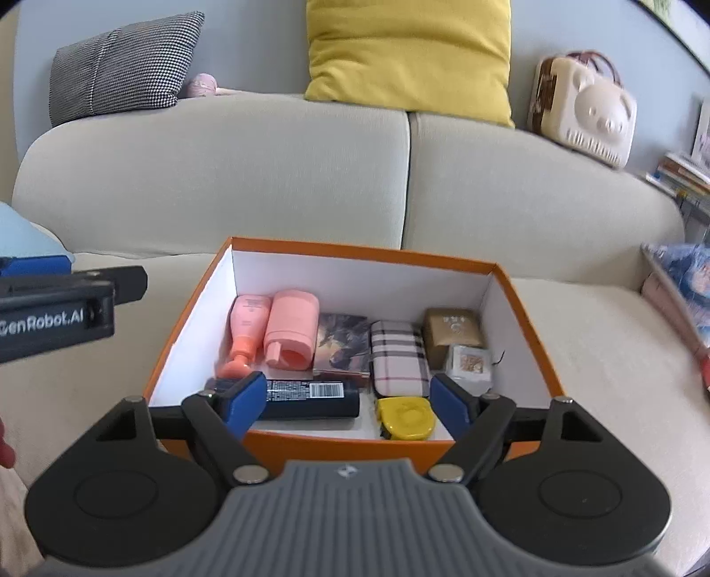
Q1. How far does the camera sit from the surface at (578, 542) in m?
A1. 0.035

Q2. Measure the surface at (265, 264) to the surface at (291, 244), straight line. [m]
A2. 0.041

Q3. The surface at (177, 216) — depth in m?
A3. 0.565

